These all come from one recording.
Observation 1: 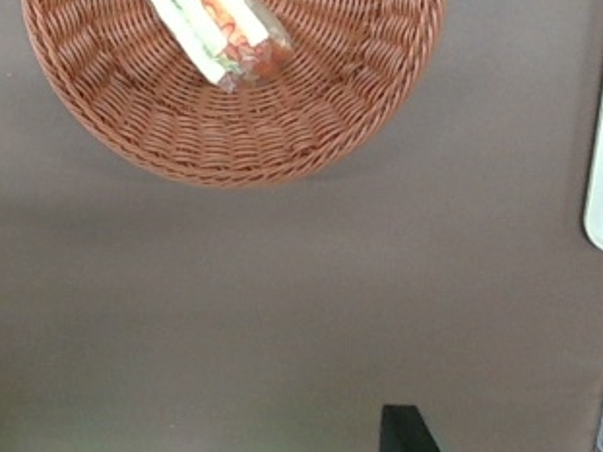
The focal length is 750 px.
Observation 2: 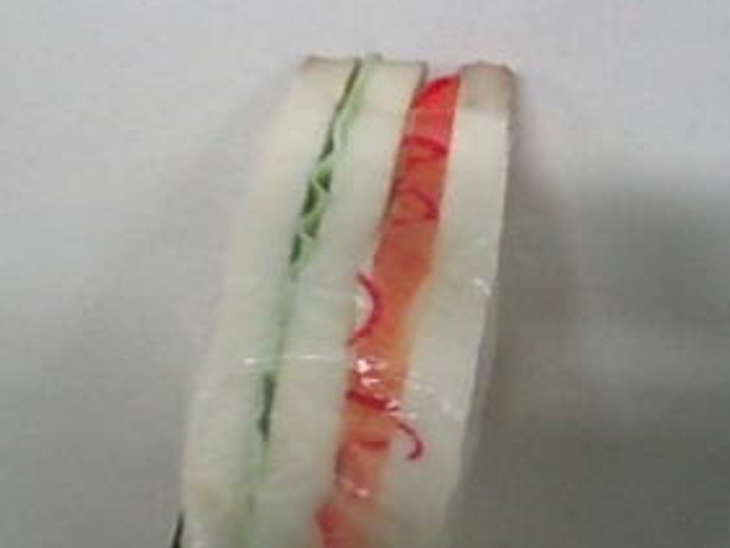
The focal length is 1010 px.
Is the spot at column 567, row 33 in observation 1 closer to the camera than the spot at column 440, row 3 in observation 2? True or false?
false
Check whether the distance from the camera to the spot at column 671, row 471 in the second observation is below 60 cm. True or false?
true
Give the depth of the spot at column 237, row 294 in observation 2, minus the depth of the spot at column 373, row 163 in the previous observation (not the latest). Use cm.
-46 cm
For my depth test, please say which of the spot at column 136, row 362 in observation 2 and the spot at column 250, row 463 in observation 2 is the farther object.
the spot at column 136, row 362 in observation 2
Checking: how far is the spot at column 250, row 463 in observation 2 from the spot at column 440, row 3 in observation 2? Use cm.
11 cm
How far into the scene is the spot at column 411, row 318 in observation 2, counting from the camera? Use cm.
16 cm
